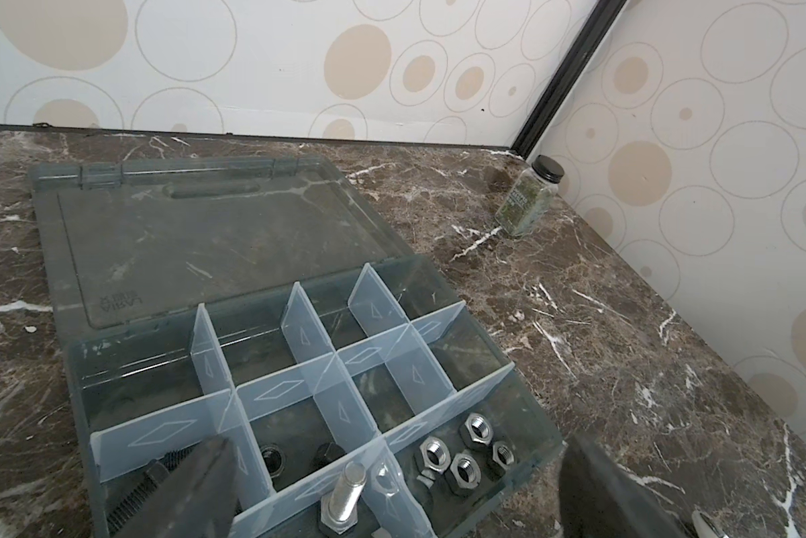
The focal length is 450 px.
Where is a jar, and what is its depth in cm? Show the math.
Position in the image: (532, 191)
Opposite edges: (507, 233), (553, 159)
Span in the image = sqrt((553 - 507)^2 + (233 - 159)^2) = 87 px
Physical span: about 11.4 cm
Depth = focal length * physical span / span in the image = 450 * 11.4 / 87 = 59.0 cm
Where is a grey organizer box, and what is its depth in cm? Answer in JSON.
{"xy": [344, 352], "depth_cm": 32.6}
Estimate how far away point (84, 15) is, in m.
0.44
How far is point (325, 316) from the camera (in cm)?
40.6
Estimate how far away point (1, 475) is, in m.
0.25
